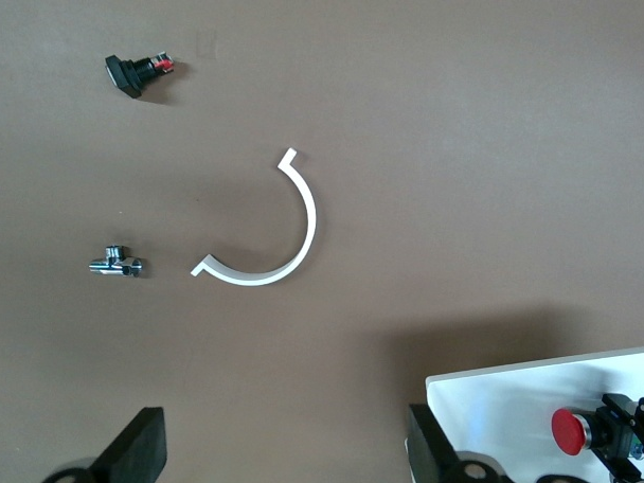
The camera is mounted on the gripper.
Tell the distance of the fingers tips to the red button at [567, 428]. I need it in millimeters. Roughly 310 millimeters
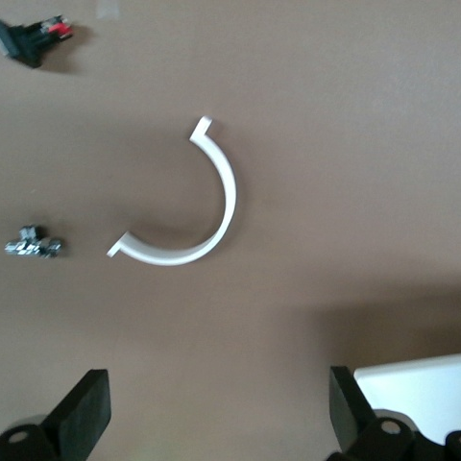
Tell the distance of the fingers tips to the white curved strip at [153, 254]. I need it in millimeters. Roughly 292 millimeters
